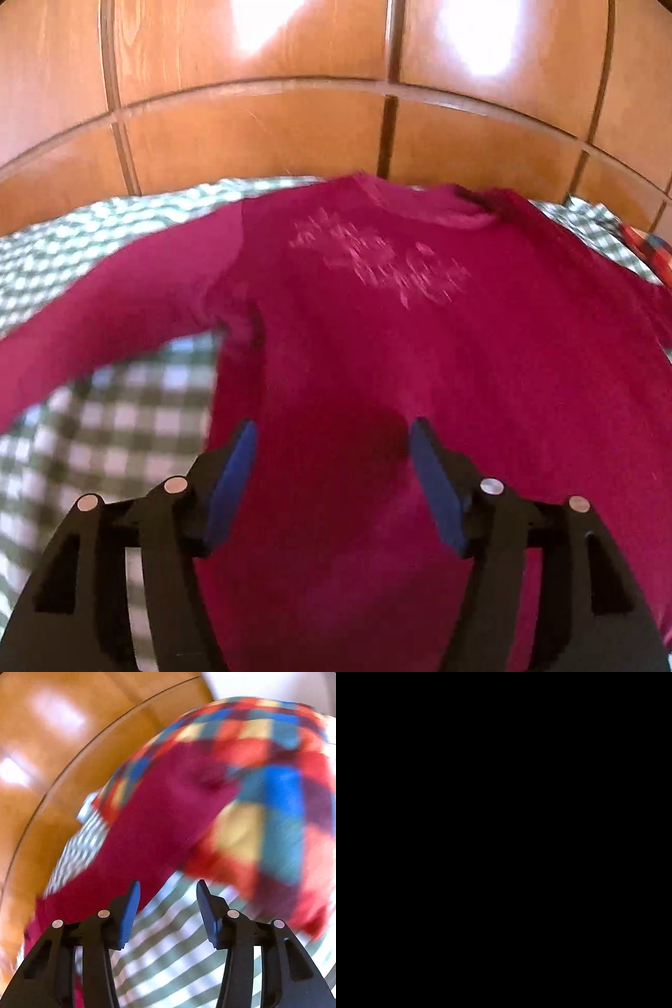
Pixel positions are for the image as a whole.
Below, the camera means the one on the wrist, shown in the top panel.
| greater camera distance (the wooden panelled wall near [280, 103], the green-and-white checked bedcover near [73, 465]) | the wooden panelled wall |
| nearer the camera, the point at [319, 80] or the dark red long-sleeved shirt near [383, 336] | the dark red long-sleeved shirt near [383, 336] |
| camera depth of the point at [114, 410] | 153 millimeters |
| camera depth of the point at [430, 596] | 87 millimeters |
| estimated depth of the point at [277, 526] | 107 millimeters |
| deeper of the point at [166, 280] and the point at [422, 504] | the point at [166, 280] |
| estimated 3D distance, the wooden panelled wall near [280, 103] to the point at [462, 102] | 257 millimeters |
